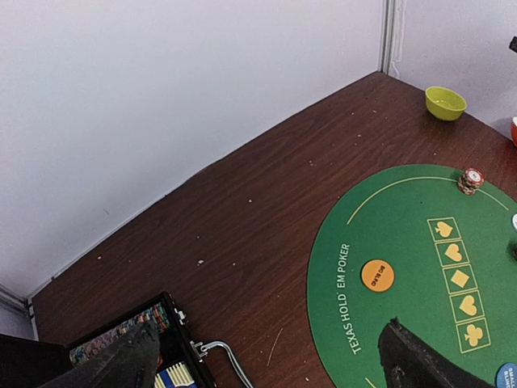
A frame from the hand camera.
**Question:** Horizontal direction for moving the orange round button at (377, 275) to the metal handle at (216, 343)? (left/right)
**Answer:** left

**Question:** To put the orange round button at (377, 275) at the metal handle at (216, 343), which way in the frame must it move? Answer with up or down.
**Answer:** down

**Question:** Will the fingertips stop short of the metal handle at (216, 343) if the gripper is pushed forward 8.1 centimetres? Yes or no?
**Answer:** yes

